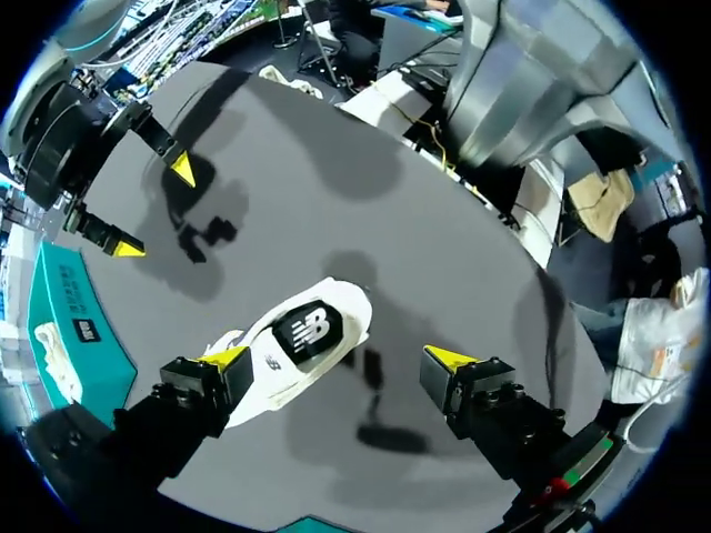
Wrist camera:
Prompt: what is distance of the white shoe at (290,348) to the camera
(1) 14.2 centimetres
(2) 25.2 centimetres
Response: 2

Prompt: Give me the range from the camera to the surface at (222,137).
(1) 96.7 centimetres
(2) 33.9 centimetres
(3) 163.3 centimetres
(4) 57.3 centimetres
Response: 2

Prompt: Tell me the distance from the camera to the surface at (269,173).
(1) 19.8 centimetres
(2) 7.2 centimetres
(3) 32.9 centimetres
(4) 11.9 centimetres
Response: 3

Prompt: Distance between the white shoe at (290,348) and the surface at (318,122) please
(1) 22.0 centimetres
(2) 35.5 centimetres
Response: 2

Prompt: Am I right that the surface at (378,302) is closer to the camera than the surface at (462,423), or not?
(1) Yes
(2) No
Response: 2

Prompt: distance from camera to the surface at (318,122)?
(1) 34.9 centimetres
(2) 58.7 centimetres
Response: 1

